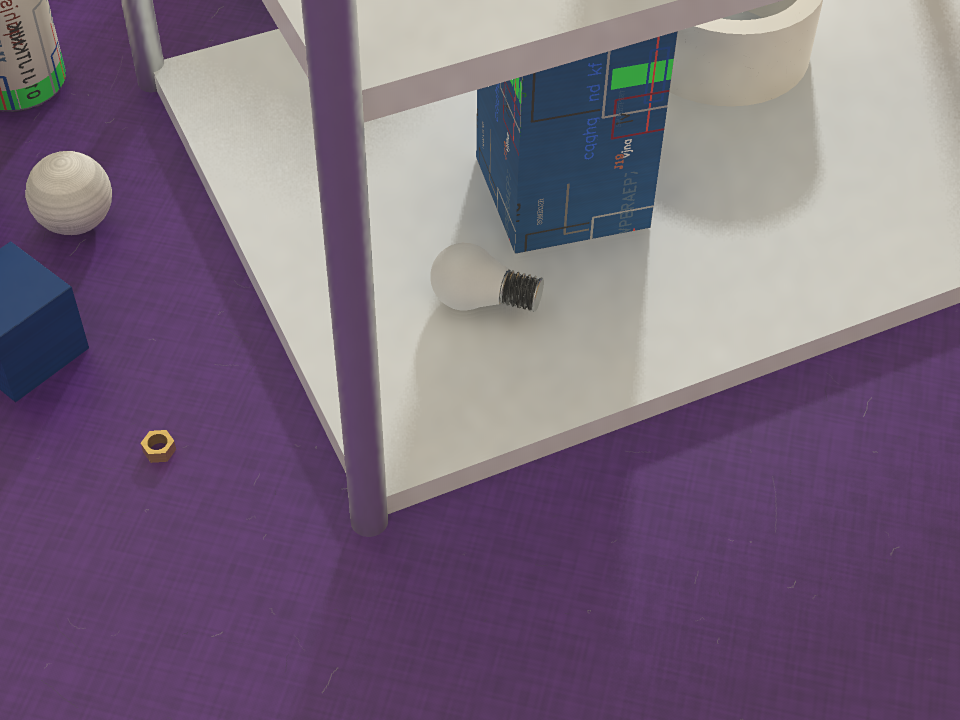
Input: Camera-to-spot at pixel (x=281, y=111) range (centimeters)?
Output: Approx. 81 centimetres.
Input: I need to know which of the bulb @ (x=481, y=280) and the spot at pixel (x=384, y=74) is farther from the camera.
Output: The bulb @ (x=481, y=280).
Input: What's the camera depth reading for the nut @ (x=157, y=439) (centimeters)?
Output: Approx. 68 centimetres.
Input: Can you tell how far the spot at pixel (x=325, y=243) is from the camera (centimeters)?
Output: Approx. 52 centimetres.
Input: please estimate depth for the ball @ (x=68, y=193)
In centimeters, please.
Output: Approx. 74 centimetres.
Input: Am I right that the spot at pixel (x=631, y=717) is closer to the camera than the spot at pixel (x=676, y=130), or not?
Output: Yes.
